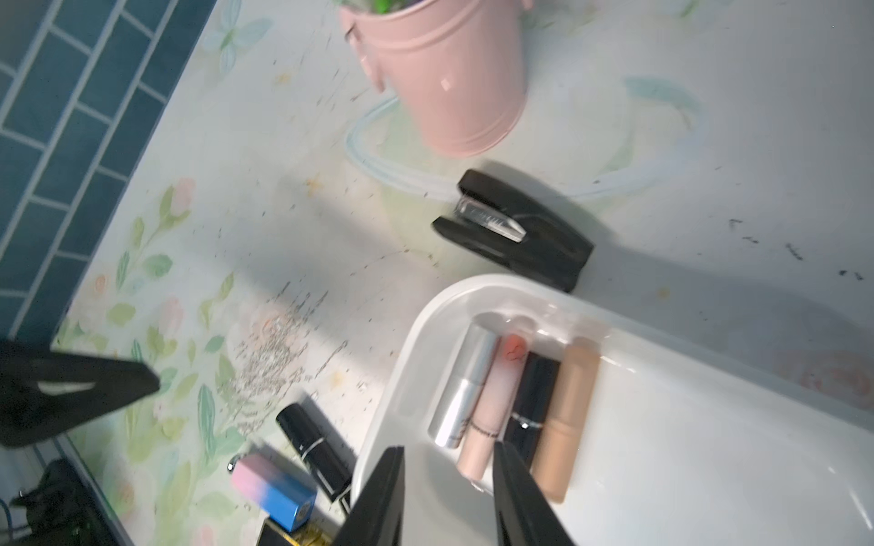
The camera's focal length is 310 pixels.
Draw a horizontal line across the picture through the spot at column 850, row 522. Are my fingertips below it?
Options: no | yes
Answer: no
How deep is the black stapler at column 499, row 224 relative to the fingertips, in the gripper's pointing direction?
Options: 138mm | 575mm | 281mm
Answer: 138mm
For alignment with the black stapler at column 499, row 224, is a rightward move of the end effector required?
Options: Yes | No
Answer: Yes
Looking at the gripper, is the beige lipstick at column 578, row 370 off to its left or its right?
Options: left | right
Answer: right
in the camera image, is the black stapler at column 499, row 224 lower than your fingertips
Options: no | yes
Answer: no
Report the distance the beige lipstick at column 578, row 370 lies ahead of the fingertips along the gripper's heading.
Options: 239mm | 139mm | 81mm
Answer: 81mm
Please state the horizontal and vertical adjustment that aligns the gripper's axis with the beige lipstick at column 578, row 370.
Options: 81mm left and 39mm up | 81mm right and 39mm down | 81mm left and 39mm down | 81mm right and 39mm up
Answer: 81mm right and 39mm down
